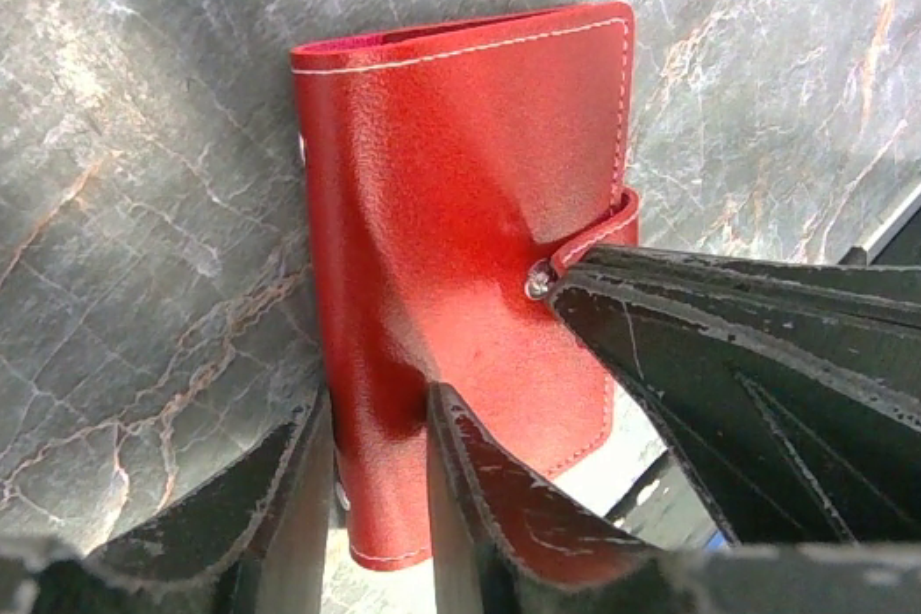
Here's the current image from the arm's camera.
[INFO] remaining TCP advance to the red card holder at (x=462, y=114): 0.029 metres
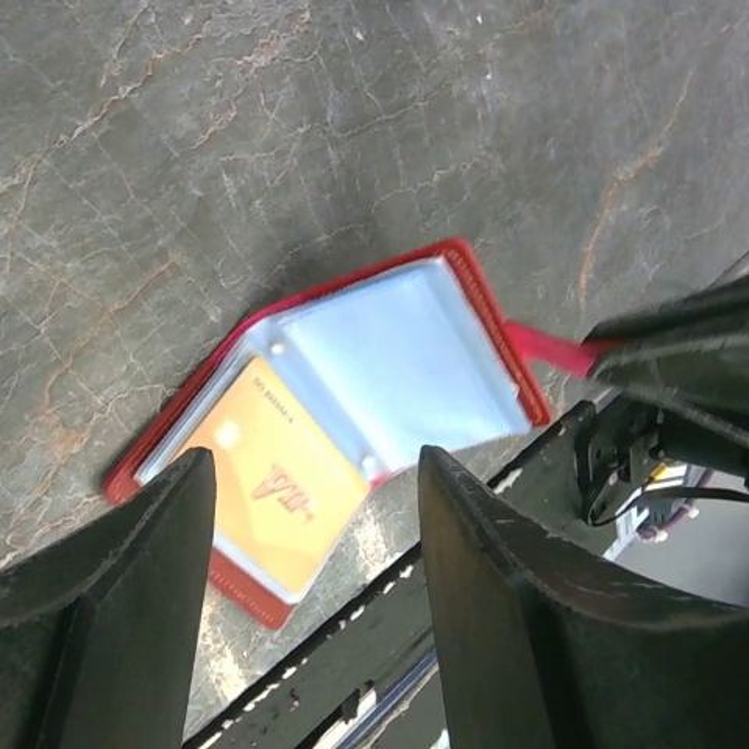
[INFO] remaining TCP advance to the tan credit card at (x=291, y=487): 0.051 metres
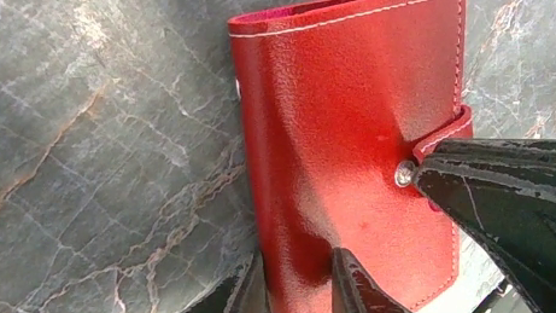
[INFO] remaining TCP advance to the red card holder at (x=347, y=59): 0.028 metres
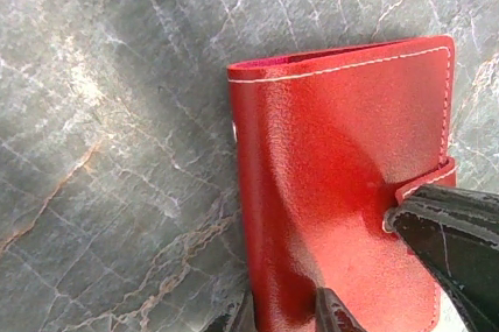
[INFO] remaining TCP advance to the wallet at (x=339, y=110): 0.029 metres
